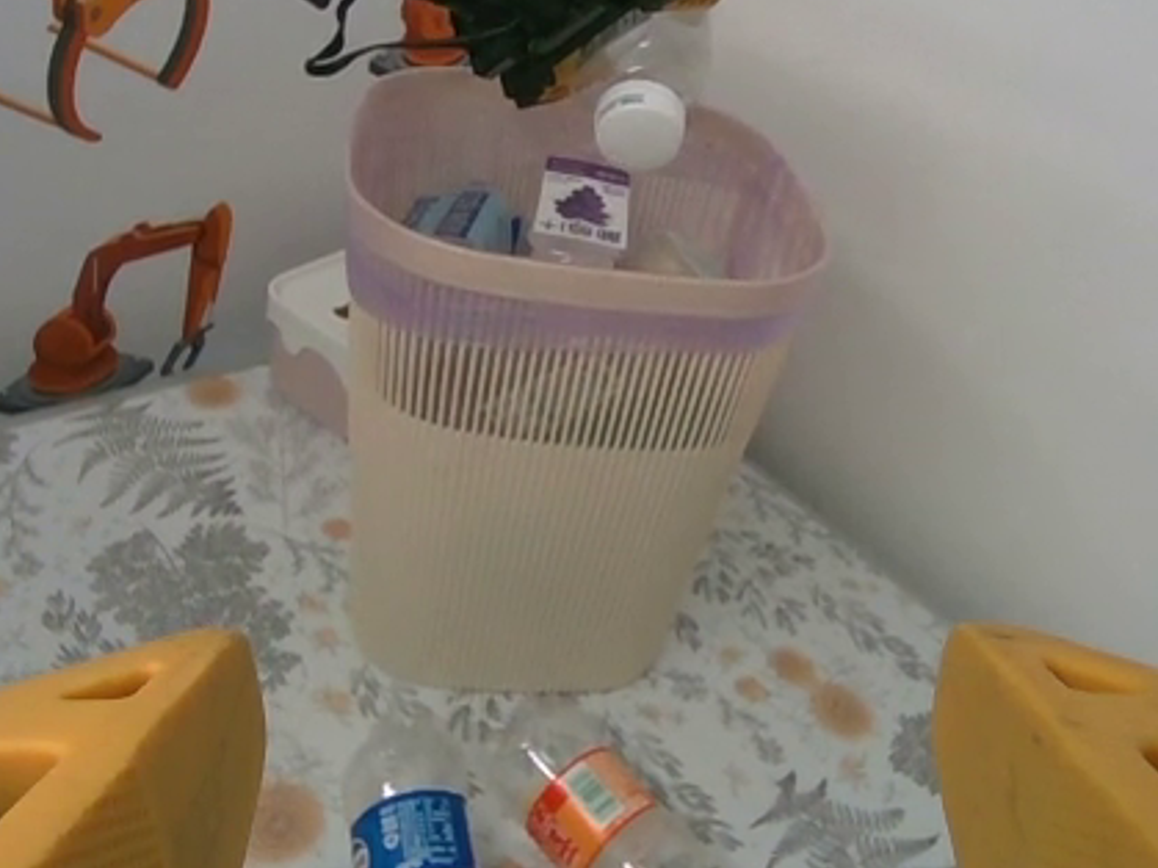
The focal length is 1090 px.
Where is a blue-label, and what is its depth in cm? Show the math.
Position in the image: (407, 838)
Endpoints: (352, 859), (466, 826)
Size in pixels = √((466 - 352)² + (859 - 826)²) = 119 px
Physical size ≈ 5.3 cm
Depth = focal length · physical size / size in pixels = 1090 · 5.3 / 119 = 48.5 cm
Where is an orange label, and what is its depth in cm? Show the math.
Position in the image: (598, 797)
Endpoints: (545, 854), (627, 768)
Size in pixels = √((627 - 545)² + (854 - 768)²) = 119 px
Physical size ≈ 5.6 cm
Depth = focal length · physical size / size in pixels = 1090 · 5.6 / 119 = 51.3 cm
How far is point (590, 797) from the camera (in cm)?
52.6
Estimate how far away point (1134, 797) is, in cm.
6.4
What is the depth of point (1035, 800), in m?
0.075
